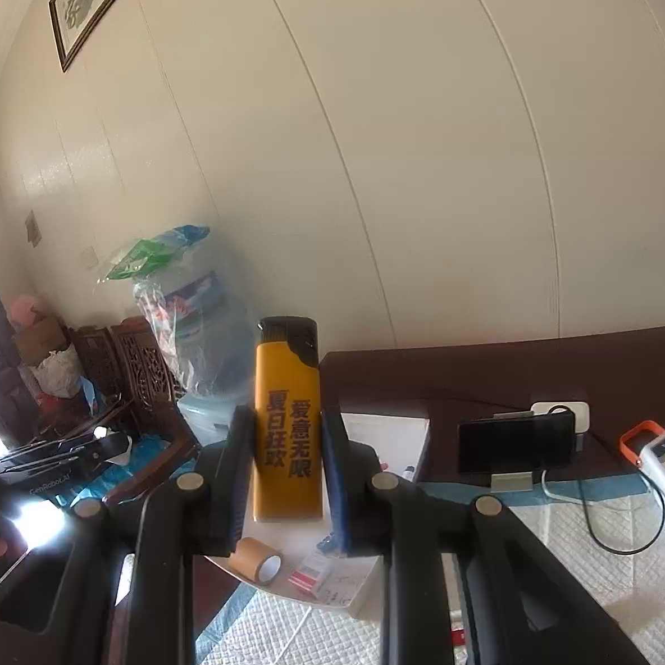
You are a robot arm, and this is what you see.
For the log: distance between the tape roll @ [256, 559] and the yellow lighter @ [286, 422]?
(A) 32.1 cm (B) 19.8 cm (C) 7.5 cm (D) 12.2 cm
Answer: A
What's the grasp width for the yellow lighter @ [286, 422] in cm?
Answer: 2.1 cm
Does the tape roll @ [256, 559] or the yellow lighter @ [286, 422] sit farther from the camera?
(A) the yellow lighter (B) the tape roll
Answer: B
